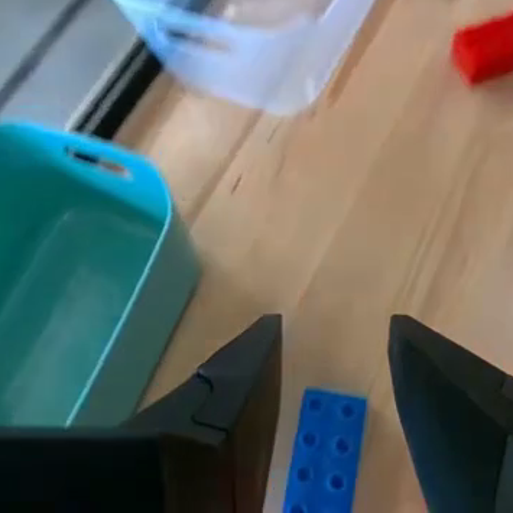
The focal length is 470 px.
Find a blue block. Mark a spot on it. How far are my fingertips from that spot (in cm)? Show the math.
Where the fingertips would meet: pixel (344, 339), depth ≈ 11.0 cm
Blue block: pixel (331, 425), depth ≈ 23.6 cm
Forward = object depth - fingertip depth = 23.6 - 11.0 = 12.6 cm
Right of the fingertips ≈ 0.5 cm
Down from the fingertips ≈ 6.6 cm
Distance = √(forward² + right² + down²) = √(12.6² + 0.5² + 6.6²) = 14.2 cm
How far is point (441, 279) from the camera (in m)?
0.267
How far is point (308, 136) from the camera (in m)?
0.317
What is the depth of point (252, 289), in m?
0.283
